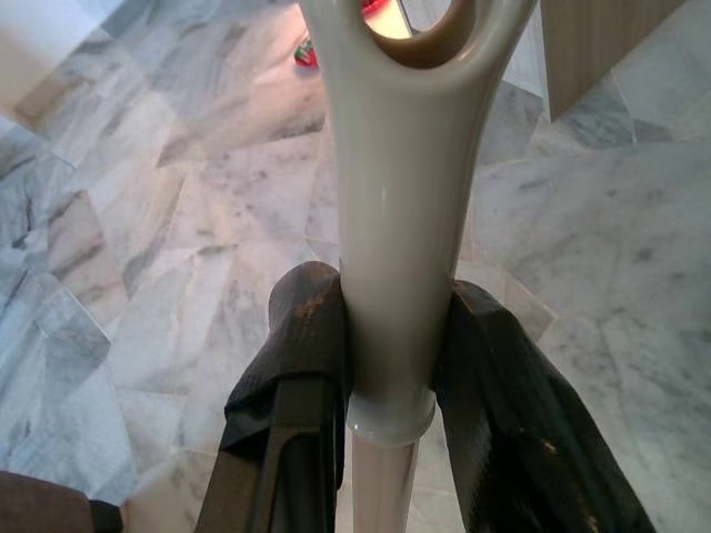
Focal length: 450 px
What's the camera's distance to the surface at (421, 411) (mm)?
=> 101 millimeters
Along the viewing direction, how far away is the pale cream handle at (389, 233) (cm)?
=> 6.9 centimeters
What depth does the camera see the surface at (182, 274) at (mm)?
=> 1167 millimeters
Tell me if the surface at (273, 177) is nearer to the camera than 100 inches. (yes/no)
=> yes
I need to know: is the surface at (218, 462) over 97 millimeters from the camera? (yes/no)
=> no
